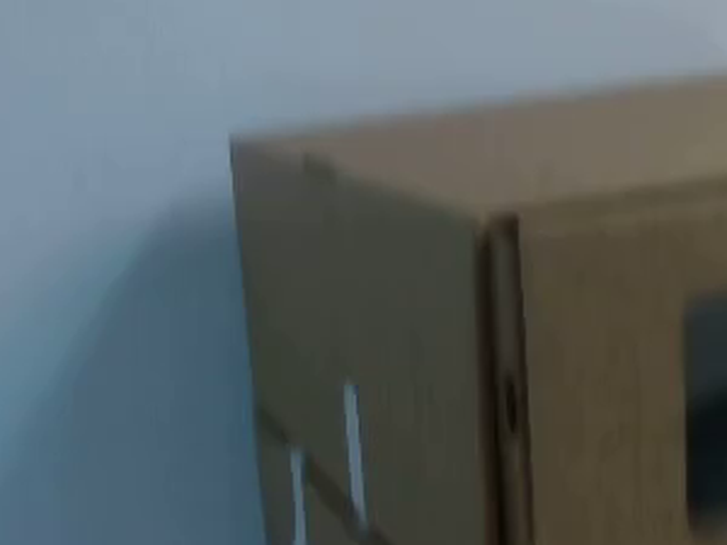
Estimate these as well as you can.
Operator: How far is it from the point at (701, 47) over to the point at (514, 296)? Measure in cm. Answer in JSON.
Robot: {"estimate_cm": 41.1}
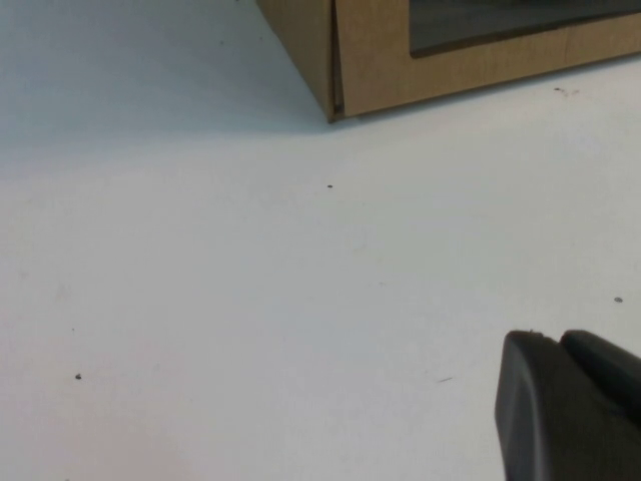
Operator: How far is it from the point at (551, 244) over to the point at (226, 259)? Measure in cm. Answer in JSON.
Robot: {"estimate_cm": 16.5}
